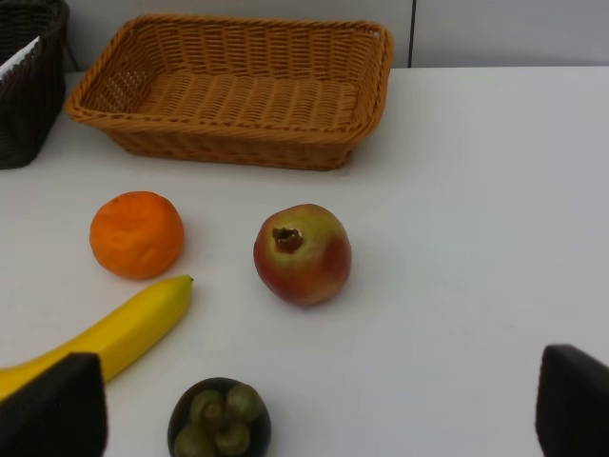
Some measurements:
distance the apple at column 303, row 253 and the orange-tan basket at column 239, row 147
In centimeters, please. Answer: 17.8 centimeters.
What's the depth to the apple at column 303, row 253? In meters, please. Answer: 0.397 meters.
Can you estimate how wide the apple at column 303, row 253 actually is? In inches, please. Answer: 2.8 inches.
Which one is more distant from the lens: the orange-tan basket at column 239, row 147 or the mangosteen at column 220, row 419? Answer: The orange-tan basket.
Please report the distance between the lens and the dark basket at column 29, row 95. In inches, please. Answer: 22.8 inches.
